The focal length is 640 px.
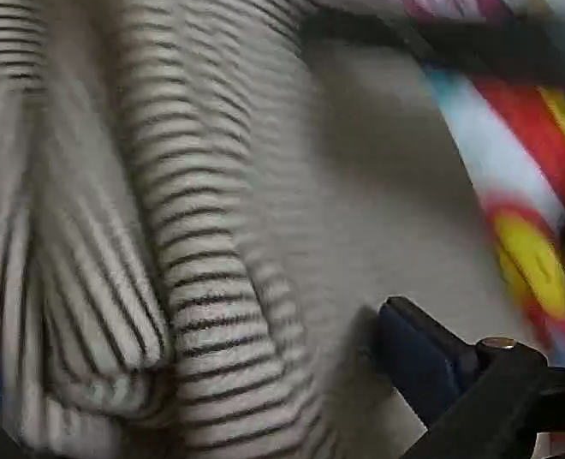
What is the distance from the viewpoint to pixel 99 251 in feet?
0.359

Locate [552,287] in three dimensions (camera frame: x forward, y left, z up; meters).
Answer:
(0.303, -0.136, -0.031)

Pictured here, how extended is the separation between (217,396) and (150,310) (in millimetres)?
19

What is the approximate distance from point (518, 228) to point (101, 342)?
25.2 cm

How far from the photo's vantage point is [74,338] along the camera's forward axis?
4.15 inches

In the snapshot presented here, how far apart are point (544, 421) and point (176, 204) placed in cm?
7.3

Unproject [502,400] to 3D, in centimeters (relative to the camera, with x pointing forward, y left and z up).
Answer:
(8.5, -3.1, -2.4)

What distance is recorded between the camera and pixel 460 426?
0.262ft

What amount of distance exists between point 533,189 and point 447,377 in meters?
0.256

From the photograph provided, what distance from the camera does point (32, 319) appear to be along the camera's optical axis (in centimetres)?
10.9

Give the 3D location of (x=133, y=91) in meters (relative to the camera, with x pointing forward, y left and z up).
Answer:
(0.118, 0.028, 0.026)

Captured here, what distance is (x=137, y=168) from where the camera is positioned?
11.6cm

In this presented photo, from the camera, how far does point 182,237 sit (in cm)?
11.3

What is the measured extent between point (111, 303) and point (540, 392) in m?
0.071

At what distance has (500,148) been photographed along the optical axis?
332mm

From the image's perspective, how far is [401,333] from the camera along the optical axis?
130 millimetres

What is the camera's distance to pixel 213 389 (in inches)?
4.19
